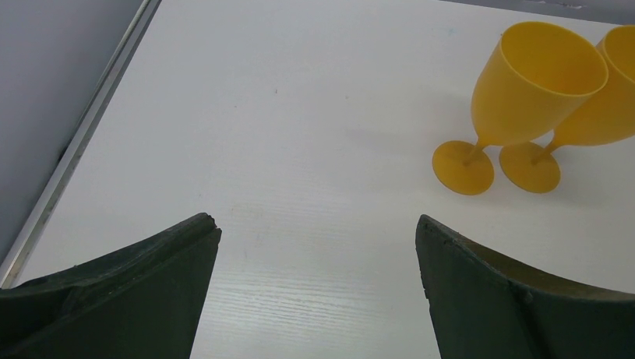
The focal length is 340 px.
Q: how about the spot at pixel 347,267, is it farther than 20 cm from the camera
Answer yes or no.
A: yes
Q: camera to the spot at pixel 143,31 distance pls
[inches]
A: 18.8 in
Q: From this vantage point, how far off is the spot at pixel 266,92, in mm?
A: 432 mm
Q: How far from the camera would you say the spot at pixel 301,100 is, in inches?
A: 16.9 in
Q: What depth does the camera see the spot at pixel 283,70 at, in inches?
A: 17.8 in
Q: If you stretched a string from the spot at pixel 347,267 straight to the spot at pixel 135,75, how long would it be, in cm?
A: 35.6 cm
